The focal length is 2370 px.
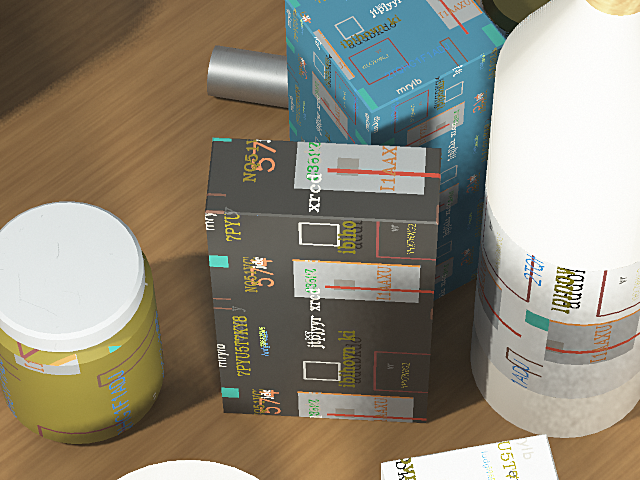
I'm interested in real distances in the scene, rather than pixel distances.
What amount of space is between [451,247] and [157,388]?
0.157 meters

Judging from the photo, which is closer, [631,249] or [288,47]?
[631,249]

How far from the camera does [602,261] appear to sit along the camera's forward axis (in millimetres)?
1003

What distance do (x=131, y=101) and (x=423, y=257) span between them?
0.934 feet

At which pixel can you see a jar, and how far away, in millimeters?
[77, 323], 1058 millimeters

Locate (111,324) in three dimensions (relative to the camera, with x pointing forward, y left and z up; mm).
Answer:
(1061, 93, -38)

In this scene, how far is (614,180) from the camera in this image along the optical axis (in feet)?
3.117

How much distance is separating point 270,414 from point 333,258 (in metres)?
0.151

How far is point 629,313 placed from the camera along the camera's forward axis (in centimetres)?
104.9

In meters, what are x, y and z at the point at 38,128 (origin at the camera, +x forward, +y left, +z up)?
(1.239, 0.147, 0.058)

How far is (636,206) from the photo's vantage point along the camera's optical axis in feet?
3.183

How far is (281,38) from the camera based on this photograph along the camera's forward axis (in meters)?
1.269

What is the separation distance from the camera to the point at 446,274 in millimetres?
1166

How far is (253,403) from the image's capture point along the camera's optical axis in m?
1.139

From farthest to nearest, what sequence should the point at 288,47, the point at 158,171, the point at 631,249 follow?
the point at 158,171 > the point at 288,47 > the point at 631,249

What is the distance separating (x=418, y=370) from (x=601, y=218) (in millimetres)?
161

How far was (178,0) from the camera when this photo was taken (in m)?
1.283

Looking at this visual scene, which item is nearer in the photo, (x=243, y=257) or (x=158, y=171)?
(x=243, y=257)
